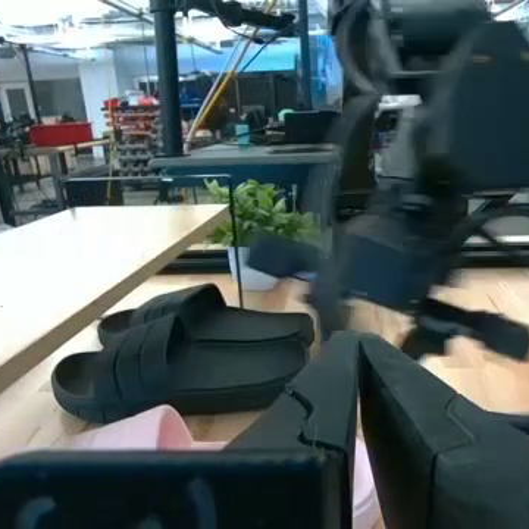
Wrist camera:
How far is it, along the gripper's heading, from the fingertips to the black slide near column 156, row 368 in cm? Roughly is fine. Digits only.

30

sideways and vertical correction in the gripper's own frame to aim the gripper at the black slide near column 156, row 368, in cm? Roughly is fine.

16 left, then 19 down

